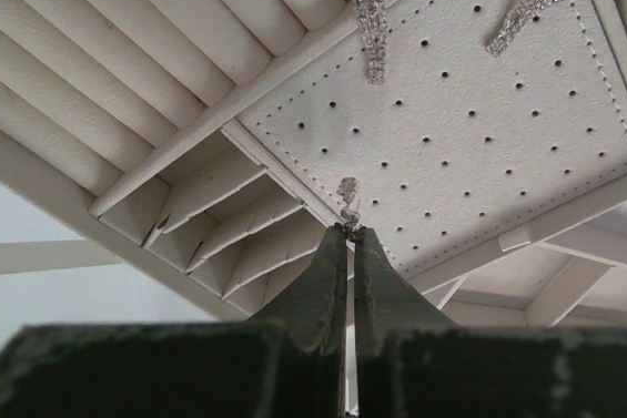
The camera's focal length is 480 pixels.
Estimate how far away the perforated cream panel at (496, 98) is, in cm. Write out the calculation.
Real span ~ 8.8 cm
Endpoints: (362, 191), (601, 27)
Apparent span = sqrt((601 - 362)**2 + (191 - 27)**2) = 290 px
Depth = focal length * real span / apparent span = 480 * 8.8 / 290 = 14.6 cm
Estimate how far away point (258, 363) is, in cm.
3.3
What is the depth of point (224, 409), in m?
0.030
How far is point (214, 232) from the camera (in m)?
0.198
